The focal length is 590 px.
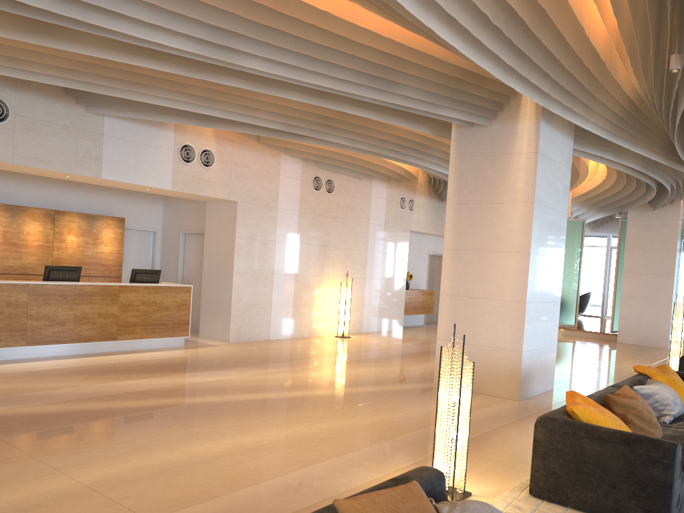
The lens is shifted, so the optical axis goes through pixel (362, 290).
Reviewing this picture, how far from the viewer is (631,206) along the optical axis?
49.4 feet

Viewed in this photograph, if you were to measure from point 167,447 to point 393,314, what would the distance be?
10.6 m

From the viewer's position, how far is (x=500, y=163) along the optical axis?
25.1ft

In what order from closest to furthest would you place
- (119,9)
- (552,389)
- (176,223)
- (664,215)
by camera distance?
(119,9), (552,389), (176,223), (664,215)

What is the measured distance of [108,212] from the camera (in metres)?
11.6

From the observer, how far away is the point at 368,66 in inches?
254

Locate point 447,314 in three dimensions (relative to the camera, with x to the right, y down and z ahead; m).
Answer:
(1.17, 0.32, 8.10)

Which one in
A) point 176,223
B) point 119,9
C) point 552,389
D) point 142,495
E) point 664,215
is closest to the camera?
point 142,495

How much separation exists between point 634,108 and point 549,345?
11.1 ft

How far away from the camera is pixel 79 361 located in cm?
814

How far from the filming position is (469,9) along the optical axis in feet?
16.1

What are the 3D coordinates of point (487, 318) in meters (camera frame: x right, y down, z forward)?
(1.63, 0.36, 7.76)

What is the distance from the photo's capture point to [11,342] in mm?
7926

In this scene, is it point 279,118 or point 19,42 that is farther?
point 279,118

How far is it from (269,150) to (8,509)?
28.9 feet

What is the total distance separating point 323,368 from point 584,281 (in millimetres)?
17842

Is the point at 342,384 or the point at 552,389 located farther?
the point at 552,389

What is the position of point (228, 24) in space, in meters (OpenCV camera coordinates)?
(-1.24, -2.46, 5.48)

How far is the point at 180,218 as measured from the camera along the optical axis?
479 inches

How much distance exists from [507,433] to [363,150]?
5.94m

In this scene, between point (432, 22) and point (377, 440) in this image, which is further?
point (377, 440)

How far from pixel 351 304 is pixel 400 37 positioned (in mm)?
8110

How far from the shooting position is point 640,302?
15496mm
